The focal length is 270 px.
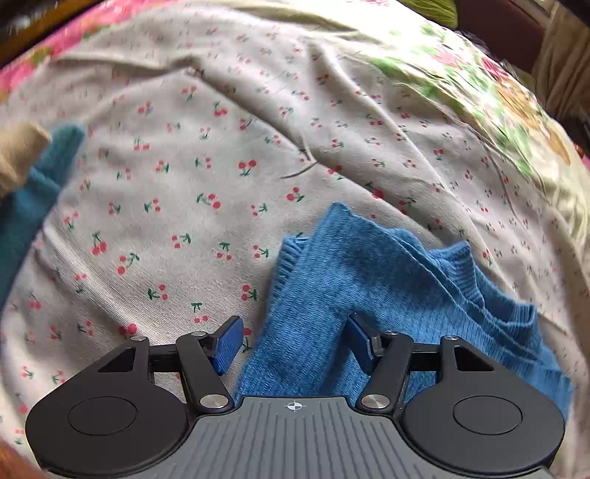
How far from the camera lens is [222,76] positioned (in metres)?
0.22

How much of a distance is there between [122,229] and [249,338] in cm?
11.4

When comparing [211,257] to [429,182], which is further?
[429,182]

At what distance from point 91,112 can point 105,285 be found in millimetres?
180

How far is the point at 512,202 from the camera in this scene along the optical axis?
26.5cm

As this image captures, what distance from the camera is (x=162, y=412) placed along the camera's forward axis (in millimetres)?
50

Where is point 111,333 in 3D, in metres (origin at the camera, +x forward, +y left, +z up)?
(0.141, 0.118, -0.051)

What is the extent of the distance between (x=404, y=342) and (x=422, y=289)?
10.9cm

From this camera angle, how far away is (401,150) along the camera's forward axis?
0.23 metres

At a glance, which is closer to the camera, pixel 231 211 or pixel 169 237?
pixel 169 237

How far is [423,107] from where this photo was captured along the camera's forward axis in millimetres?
275

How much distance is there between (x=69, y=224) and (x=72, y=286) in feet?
0.16

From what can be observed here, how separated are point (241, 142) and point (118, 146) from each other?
0.346 feet

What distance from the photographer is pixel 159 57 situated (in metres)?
0.22

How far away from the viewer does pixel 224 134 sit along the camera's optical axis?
8.25 inches

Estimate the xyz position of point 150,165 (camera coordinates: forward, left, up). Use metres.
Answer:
(0.180, 0.110, 0.066)

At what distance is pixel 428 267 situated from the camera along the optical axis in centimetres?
17.6

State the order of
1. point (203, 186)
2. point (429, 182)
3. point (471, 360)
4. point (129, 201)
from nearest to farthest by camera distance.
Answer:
point (471, 360) → point (129, 201) → point (203, 186) → point (429, 182)

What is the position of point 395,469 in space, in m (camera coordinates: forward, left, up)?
(0.037, -0.019, -0.041)

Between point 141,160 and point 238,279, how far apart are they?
0.12 metres

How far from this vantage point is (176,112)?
0.20 meters

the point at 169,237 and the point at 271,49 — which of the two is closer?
the point at 169,237

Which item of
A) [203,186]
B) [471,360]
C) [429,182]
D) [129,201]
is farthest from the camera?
[429,182]
